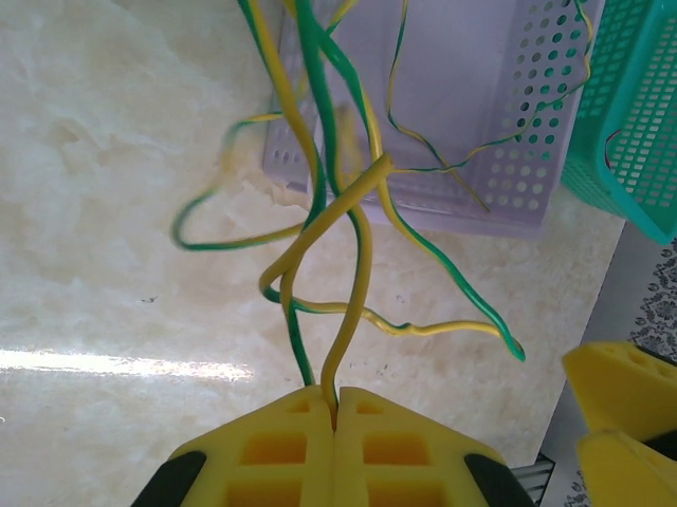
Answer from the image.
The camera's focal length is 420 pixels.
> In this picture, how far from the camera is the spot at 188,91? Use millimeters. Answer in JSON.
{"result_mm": 257}
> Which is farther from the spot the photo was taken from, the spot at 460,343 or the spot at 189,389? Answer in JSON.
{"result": "spot at 460,343"}
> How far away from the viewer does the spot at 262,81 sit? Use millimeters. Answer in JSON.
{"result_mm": 281}
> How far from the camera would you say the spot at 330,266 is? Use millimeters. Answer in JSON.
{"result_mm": 350}
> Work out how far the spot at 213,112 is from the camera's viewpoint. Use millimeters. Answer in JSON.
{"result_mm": 268}
